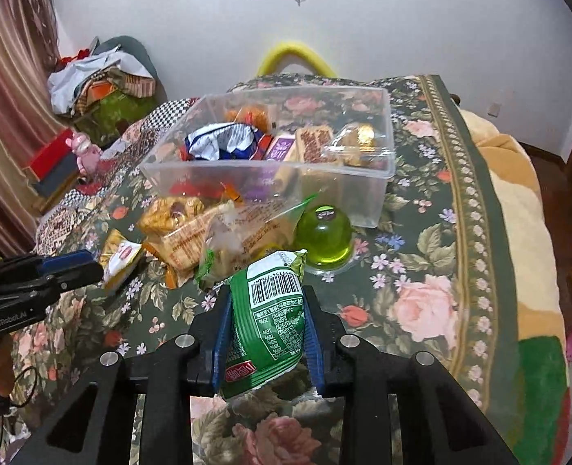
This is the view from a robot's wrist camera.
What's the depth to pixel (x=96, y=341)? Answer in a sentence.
From where the picture was taken, pixel (x=96, y=341) is about 17.5 centimeters away.
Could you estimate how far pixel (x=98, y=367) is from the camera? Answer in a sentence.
Pixel (x=98, y=367) lies at roughly 5.4 centimeters from the camera.
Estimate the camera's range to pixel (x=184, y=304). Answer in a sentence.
The depth of pixel (x=184, y=304) is 19.9 centimeters.
